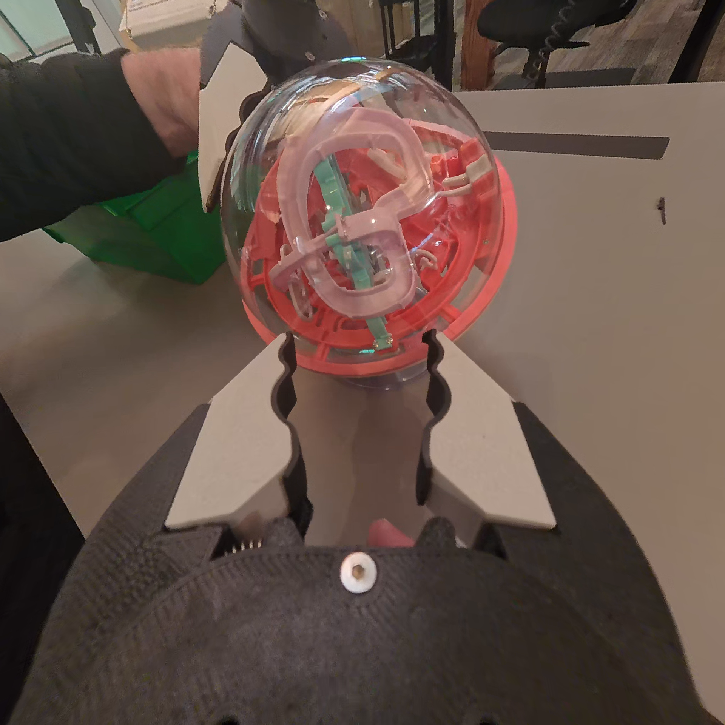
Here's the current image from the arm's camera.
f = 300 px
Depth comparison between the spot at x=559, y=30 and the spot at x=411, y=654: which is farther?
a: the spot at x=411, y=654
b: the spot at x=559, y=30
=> b
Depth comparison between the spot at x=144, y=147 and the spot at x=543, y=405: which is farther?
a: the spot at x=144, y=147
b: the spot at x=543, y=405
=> a
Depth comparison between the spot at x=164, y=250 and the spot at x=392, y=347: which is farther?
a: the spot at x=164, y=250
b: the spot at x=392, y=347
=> a
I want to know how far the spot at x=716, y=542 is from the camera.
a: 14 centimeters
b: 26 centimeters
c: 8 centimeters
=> a
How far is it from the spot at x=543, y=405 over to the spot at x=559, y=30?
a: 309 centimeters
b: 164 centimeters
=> b
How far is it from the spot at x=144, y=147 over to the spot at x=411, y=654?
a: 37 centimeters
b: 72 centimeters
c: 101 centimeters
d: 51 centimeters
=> a
